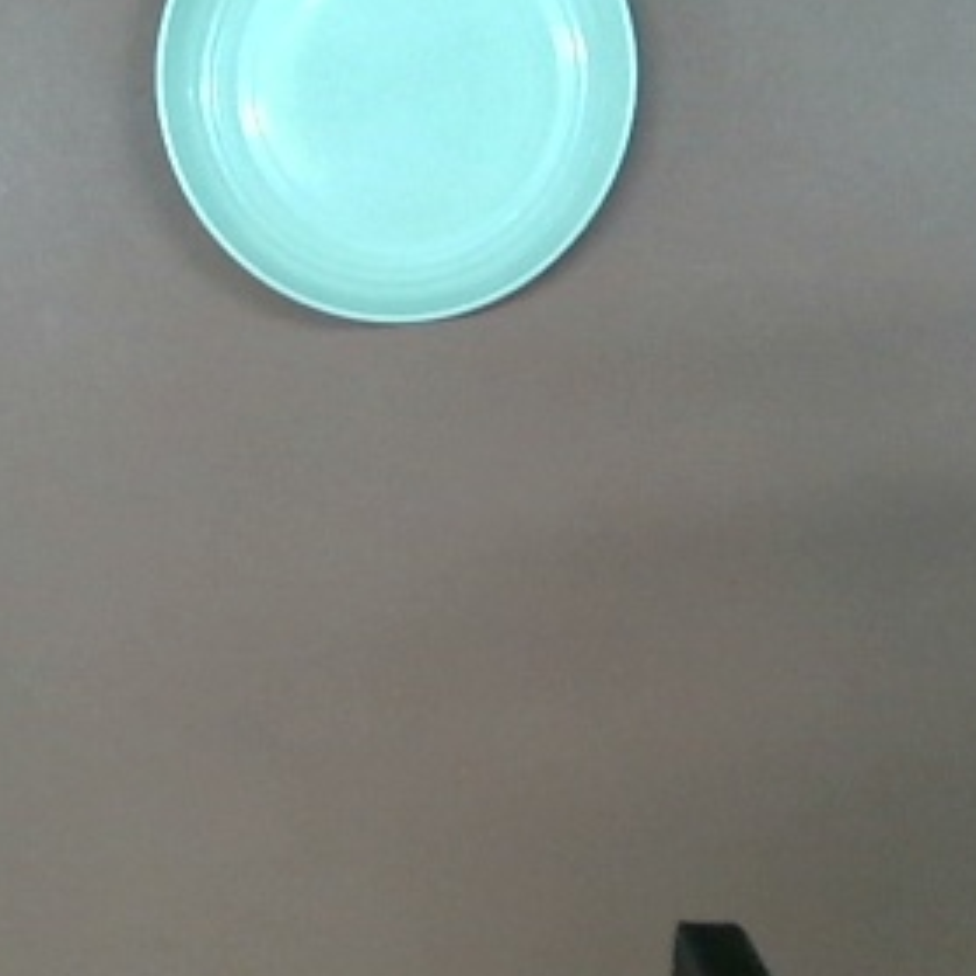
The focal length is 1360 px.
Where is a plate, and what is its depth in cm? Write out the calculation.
Location: (400, 43)
Edge pixels: (159, 73), (634, 73)
Size in pixels = 634 - 159 = 475 px
Actual size ≈ 19.8 cm
Distance = focal length * actual size / size in pixels = 1360 * 19.8 / 475 = 56.7 cm
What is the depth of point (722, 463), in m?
0.614
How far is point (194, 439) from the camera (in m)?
0.610
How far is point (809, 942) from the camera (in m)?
0.658
